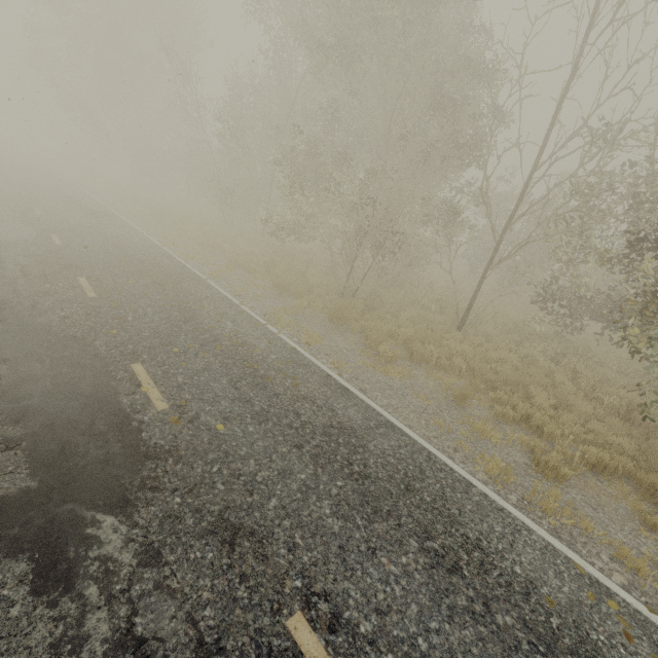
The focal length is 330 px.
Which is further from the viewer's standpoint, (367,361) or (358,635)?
(367,361)

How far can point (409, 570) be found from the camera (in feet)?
12.6

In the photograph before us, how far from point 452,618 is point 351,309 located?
9049 mm

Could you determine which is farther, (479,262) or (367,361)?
(479,262)

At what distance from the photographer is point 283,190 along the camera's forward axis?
14617 mm

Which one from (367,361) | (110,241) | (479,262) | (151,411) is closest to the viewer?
(151,411)

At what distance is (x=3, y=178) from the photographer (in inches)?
795

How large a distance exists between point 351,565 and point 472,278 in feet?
76.4

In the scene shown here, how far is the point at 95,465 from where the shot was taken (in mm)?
4180

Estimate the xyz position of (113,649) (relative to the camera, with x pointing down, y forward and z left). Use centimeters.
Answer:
(265, 272, 178)

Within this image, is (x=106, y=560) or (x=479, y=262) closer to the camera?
(x=106, y=560)

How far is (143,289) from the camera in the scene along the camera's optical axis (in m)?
9.49

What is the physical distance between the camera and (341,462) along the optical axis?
5.14 meters

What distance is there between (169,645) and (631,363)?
53.9 feet

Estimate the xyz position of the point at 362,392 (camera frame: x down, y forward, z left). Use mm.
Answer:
(1433, 7457, -757)

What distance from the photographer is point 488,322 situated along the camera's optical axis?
14.2 meters

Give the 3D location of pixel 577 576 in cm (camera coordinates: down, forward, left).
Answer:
(324, 431, -325)

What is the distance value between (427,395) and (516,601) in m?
4.51

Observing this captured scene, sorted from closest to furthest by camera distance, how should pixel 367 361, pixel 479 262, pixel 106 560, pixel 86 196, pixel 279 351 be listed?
1. pixel 106 560
2. pixel 279 351
3. pixel 367 361
4. pixel 86 196
5. pixel 479 262

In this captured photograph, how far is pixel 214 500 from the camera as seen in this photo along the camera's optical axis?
4.08 metres

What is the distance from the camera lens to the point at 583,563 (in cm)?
452
